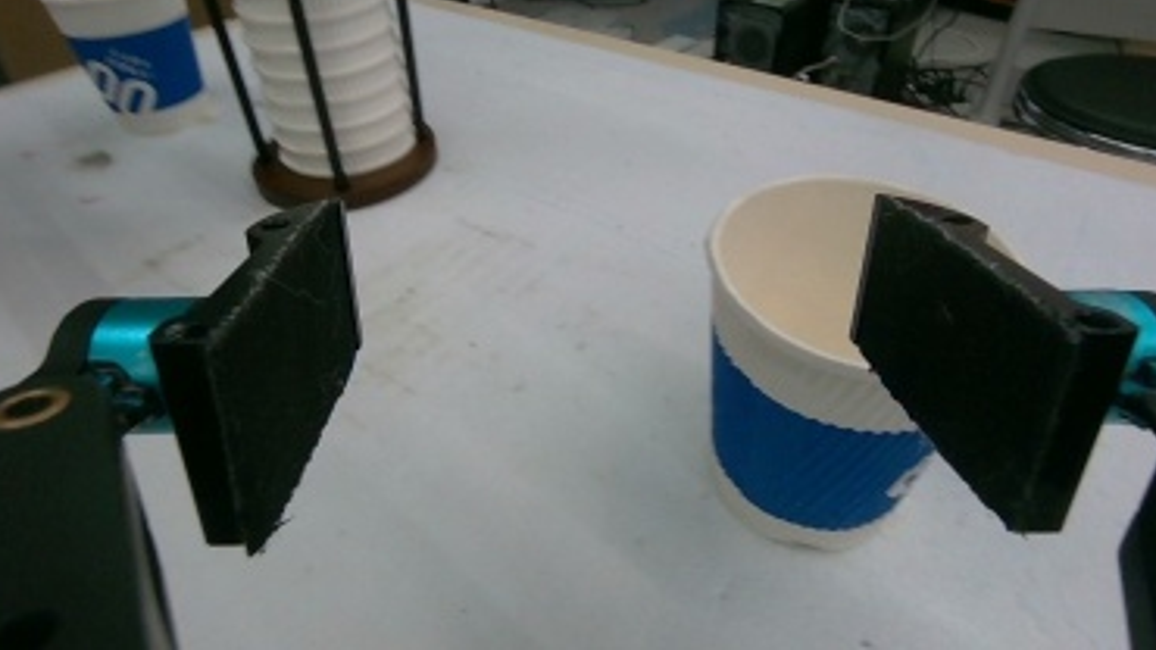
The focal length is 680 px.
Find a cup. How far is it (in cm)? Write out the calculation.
Pixel: (123, 23)
Endpoints: (89, 72), (186, 20)
Size in pixels = sqrt((186 - 89)^2 + (72 - 20)^2) = 110 px
Actual size: about 6.6 cm
Depth = focal length * actual size / size in pixels = 680 * 6.6 / 110 = 40.8 cm
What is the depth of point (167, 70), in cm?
43.5
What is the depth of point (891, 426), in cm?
15.2
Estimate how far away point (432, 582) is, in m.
0.201
